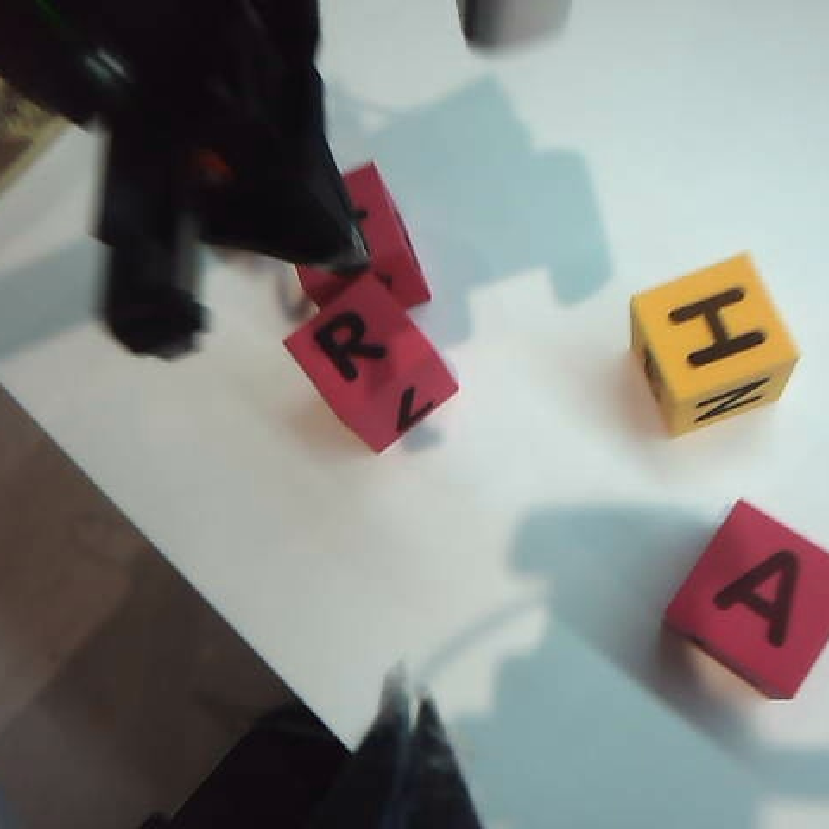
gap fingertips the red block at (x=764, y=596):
215 mm
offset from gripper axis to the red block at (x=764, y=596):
105 mm to the right, then 120 mm down
